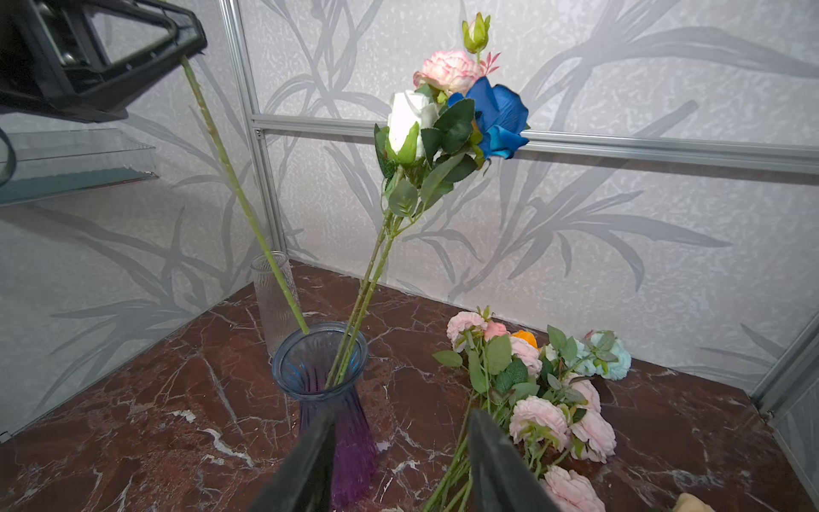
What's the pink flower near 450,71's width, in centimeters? Just about 4.0 cm.
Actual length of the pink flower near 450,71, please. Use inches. About 2.3 in.
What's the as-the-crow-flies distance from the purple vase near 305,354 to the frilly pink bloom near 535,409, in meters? roughly 0.323 m
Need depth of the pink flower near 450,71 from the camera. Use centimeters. I'd estimate 26.2 cm.
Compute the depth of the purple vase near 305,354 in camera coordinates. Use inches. It's 13.5 in away.
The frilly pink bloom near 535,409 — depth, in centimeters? Estimated at 40.4 cm.
